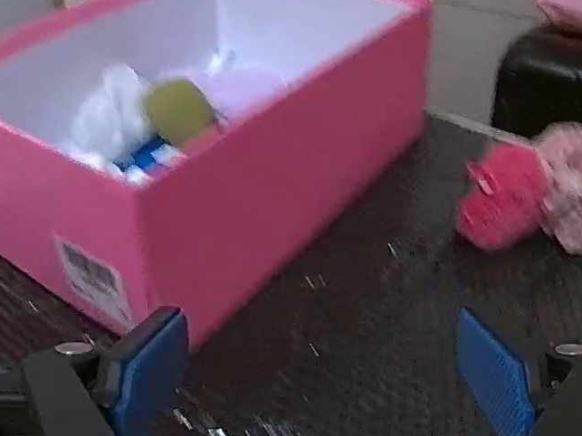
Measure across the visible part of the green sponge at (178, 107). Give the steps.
Actual size ≈ 4.1 cm
Endpoints: (152, 127), (201, 92)
Size in pixels = sqrt((201 - 152)^2 + (127 - 92)^2) = 60 px
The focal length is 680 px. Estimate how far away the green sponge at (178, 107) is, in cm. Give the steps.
Distance from the camera = focal length * actual size / size in pixels = 680 * 4.1 / 60 = 46.5 cm
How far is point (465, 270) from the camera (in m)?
0.383
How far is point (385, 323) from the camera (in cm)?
35.0
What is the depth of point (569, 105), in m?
0.973
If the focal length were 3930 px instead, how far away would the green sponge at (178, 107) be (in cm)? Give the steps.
Distance from the camera = focal length * actual size / size in pixels = 3930 * 4.1 / 60 = 268.5 cm
